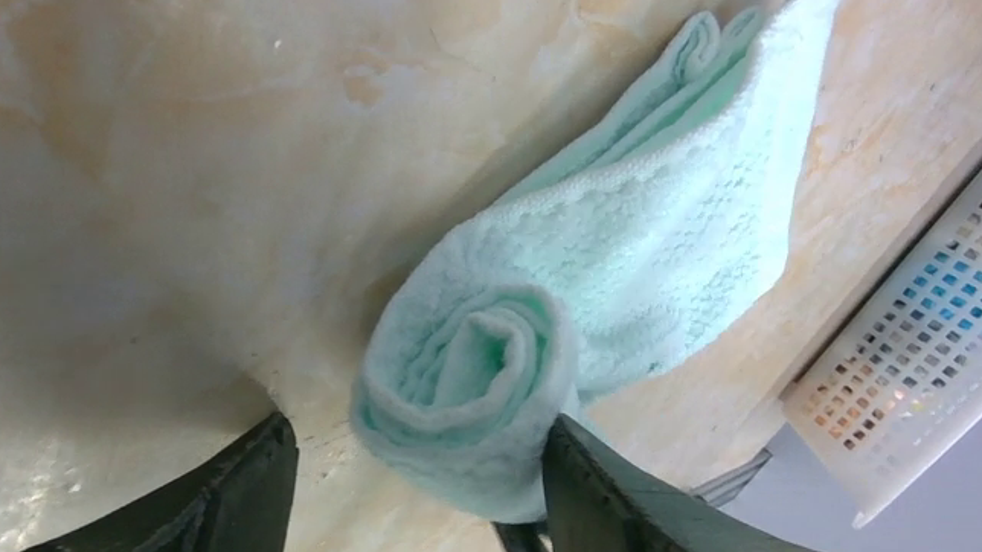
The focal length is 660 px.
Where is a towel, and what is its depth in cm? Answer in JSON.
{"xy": [531, 320], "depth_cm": 13.8}
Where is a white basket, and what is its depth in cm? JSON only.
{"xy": [944, 340], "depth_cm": 46.9}
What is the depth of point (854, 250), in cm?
39.9
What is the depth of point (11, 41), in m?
0.074
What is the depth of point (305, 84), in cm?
10.1
